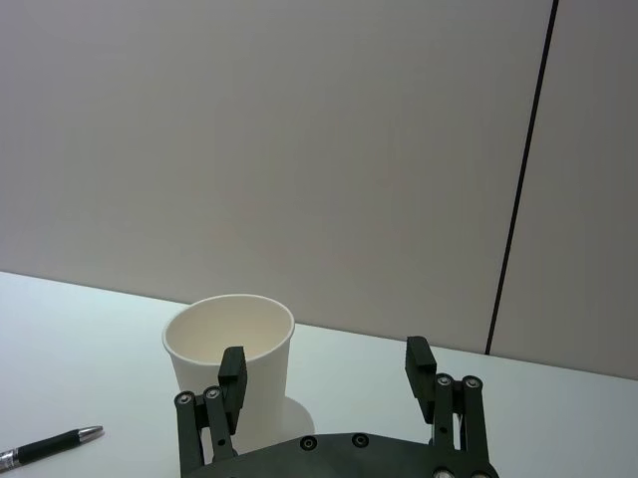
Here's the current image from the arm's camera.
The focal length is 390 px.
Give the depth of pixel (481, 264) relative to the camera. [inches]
15.4
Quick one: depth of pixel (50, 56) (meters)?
0.443
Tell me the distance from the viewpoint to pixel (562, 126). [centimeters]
33.0
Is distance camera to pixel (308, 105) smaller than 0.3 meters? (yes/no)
no
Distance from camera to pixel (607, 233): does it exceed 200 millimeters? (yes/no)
yes
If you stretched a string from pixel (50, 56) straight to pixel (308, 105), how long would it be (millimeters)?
311
